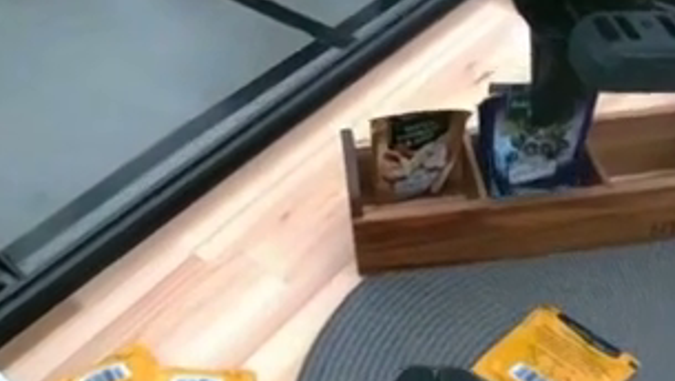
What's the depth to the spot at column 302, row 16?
About 93.0 inches.
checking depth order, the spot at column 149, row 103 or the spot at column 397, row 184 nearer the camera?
The spot at column 397, row 184.
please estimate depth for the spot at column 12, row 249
About 67.7 inches.
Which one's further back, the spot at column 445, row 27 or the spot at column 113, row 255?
The spot at column 445, row 27.
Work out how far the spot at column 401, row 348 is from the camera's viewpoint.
About 16.6 inches.
